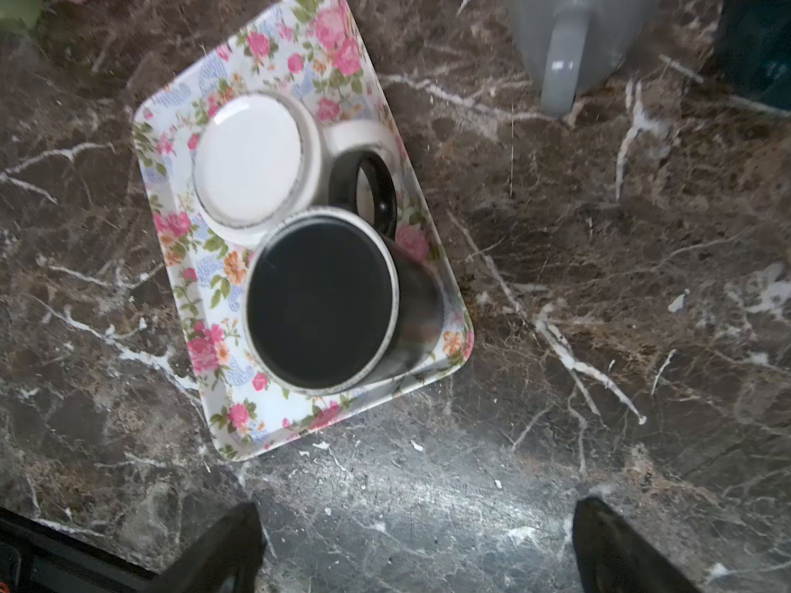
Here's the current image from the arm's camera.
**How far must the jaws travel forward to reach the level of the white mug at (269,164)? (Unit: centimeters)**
14.1 cm

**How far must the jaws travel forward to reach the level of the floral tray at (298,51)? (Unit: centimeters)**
28.3 cm

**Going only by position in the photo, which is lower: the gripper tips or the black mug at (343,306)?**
the gripper tips

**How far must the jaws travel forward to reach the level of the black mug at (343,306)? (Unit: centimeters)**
8.1 cm

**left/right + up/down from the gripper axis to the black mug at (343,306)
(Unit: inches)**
1.3 in left, 0.8 in up

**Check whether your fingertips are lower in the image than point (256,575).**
no

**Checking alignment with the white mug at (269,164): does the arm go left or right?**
left

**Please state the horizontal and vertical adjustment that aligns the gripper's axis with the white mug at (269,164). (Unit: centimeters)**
7.7 cm left, 7.0 cm up

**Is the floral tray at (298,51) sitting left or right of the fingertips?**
left

